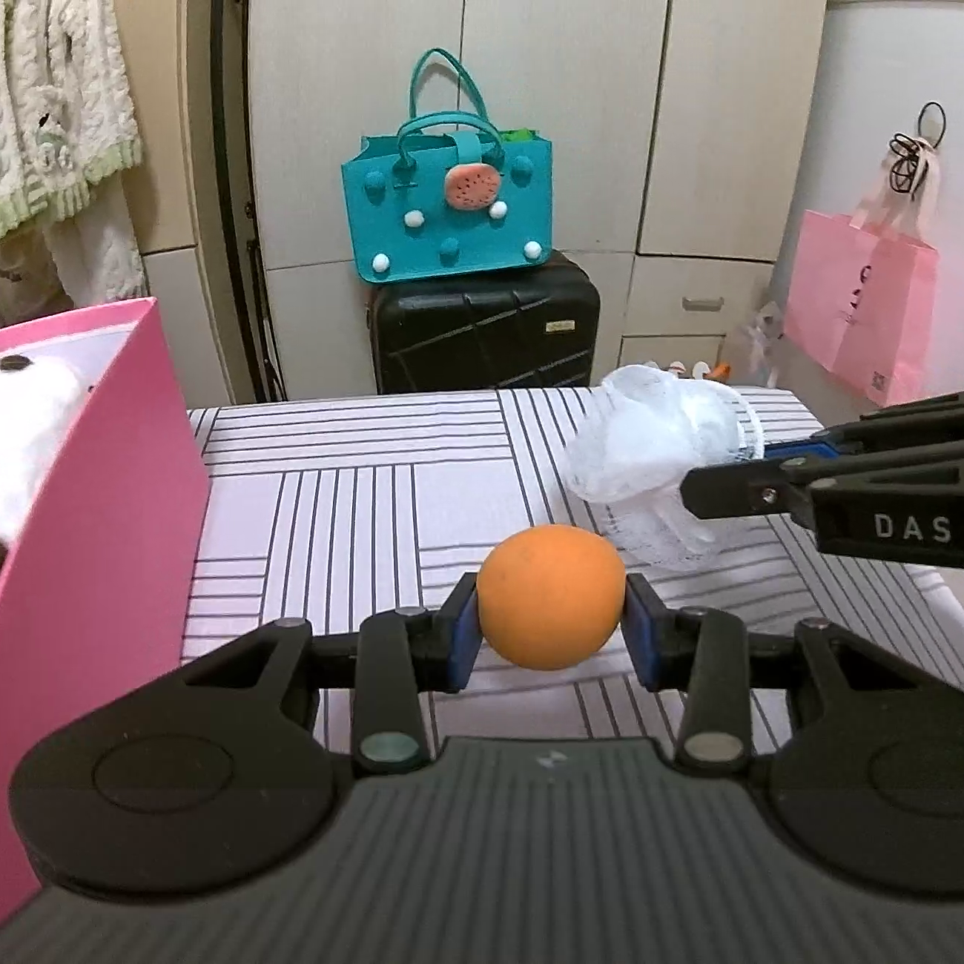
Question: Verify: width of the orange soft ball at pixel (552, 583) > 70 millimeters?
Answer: no

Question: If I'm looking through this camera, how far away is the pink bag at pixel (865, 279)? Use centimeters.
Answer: 76.2 centimeters

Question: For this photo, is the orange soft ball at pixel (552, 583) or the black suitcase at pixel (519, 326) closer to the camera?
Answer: the orange soft ball

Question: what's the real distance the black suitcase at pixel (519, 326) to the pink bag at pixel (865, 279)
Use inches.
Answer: 22.4 inches

